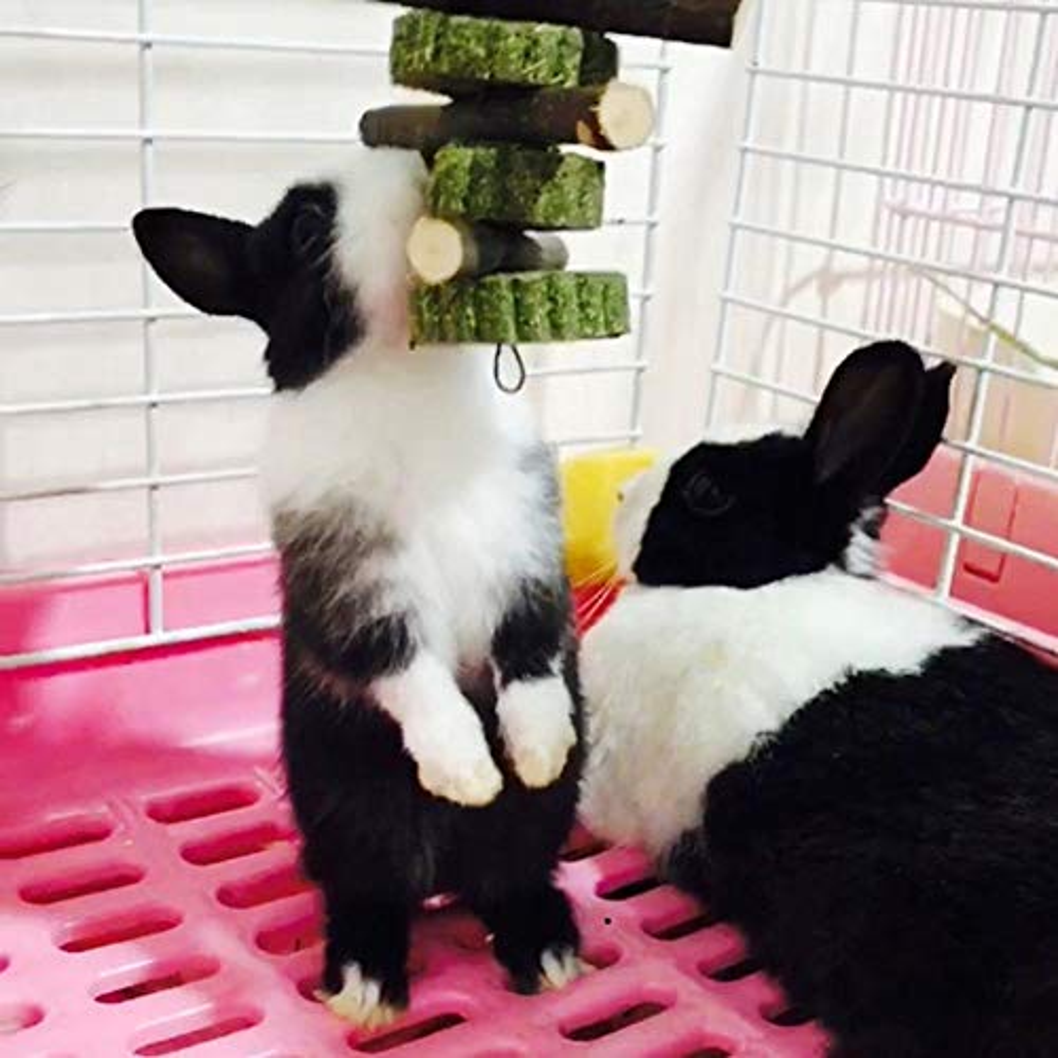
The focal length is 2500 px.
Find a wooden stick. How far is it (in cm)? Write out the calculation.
Pixel: (521, 119)
Edge pixels: (360, 128), (652, 113)
Apparent size = sqrt((652 - 360)**2 + (128 - 113)**2) = 292 px
Real size ~ 7.5 cm
Distance from the camera = focal length * real size / apparent size = 2500 * 7.5 / 292 = 64.2 cm
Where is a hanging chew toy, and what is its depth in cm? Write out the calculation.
Pixel: (508, 176)
Edge pixels: (500, 20), (521, 341)
Apparent size = sqrt((521 - 500)**2 + (341 - 20)**2) = 322 px
Real size ~ 8.2 cm
Distance from the camera = focal length * real size / apparent size = 2500 * 8.2 / 322 = 63.7 cm
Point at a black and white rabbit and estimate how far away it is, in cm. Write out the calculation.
Pixel: (400, 589)
Edge pixels: (318, 183), (521, 989)
Apparent size = sqrt((521 - 318)**2 + (989 - 183)**2) = 831 px
Real size ~ 22.4 cm
Distance from the camera = focal length * real size / apparent size = 2500 * 22.4 / 831 = 67.4 cm
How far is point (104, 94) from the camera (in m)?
0.850
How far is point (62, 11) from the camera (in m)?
0.833
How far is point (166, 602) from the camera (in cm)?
88.3
